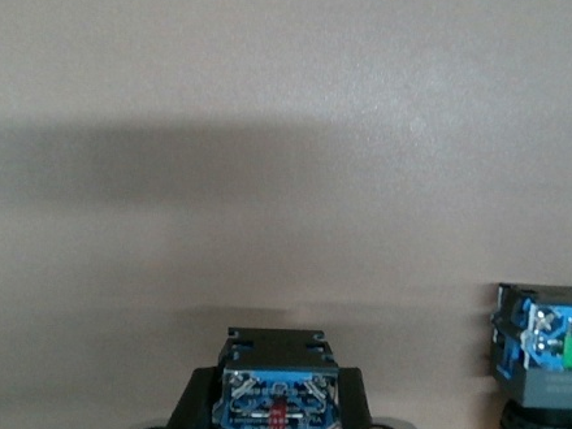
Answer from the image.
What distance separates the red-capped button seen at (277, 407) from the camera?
Somewhere near 14.2 cm.
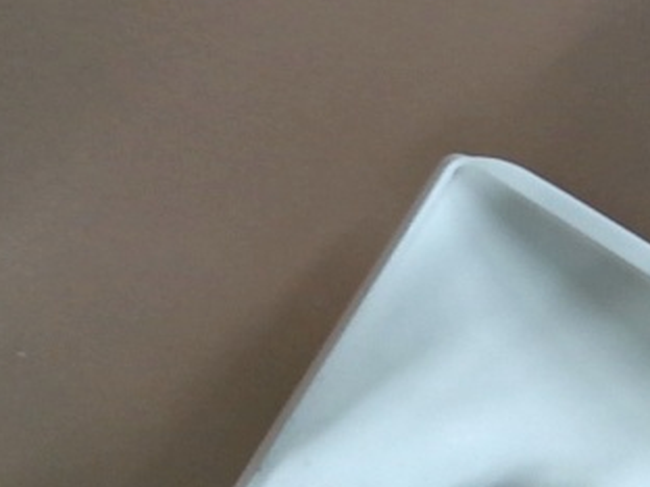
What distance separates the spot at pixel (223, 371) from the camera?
Somewhere near 33.9 cm.
